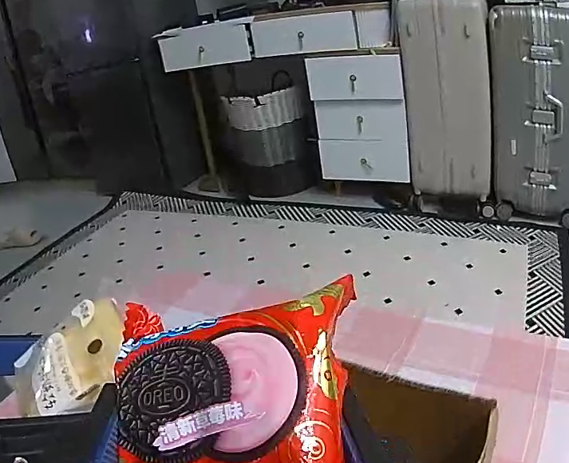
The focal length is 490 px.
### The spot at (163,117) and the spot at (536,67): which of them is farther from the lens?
The spot at (163,117)

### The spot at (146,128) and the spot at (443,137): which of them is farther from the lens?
The spot at (146,128)

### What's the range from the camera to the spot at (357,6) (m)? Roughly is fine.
1.9 m

